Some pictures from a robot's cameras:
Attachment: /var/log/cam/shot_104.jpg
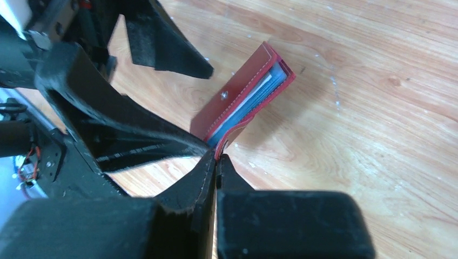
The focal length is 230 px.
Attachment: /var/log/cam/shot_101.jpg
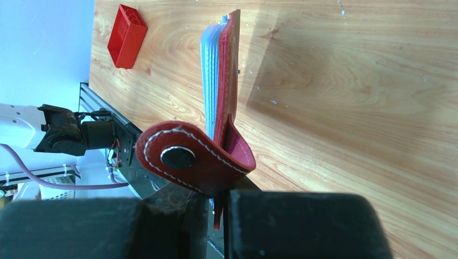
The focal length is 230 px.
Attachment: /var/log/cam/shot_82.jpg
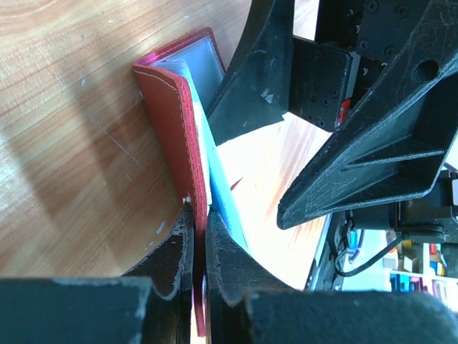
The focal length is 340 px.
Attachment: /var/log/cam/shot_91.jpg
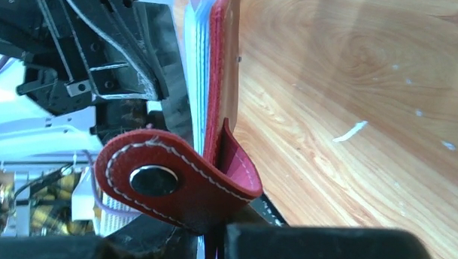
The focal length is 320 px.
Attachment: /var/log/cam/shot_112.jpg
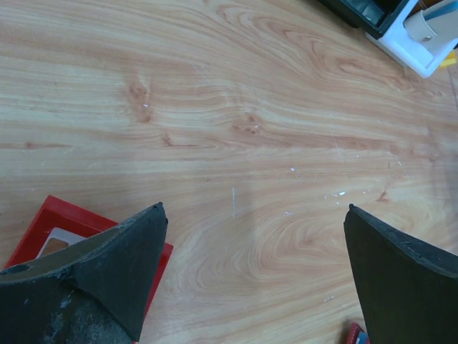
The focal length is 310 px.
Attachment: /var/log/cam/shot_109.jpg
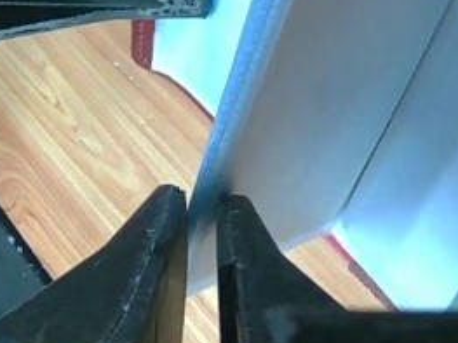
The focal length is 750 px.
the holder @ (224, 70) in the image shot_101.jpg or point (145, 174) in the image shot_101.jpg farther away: point (145, 174) in the image shot_101.jpg
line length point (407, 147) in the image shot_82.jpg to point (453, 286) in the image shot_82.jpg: 4.708 meters
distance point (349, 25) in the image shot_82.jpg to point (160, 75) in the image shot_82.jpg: 0.116 meters
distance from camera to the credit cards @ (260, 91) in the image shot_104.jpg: 0.163 meters
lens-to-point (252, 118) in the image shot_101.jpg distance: 0.265 meters
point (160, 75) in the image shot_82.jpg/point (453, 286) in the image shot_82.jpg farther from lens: point (453, 286) in the image shot_82.jpg
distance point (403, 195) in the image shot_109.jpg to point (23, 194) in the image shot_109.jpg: 0.217 meters
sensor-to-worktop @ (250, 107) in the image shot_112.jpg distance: 0.260 meters
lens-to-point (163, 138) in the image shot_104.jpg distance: 0.150 meters
